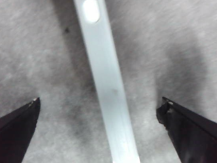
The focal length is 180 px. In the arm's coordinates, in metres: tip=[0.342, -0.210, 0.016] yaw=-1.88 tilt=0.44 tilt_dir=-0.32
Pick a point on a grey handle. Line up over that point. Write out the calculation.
Grey handle: pixel (103, 79)
Going straight down, the gripper lands at: (100, 104)
Gap right in the image: about 0.002 m
Gap up in the image: about 0.017 m
Image right, in the arm's axes = (cos(yaw), sin(yaw)) = (cos(-1.88), sin(-1.88)) = (-0.304, -0.953)
Image up, in the arm's axes = (-sin(yaw), cos(yaw)) = (0.953, -0.304)
Move = gap right * image right + gap up * image up = 0.002 * (-0.304, -0.953) + 0.017 * (0.953, -0.304) = (0.016, -0.007) m
Goal = tip + move = (0.342, -0.210) + (0.016, -0.007) = (0.358, -0.217) m
Length of the move = sqrt(0.016^2 + (-0.007)^2) = 0.017 m
Already lined up (within 0.02 m)? 0.017 < 0.02, so yes
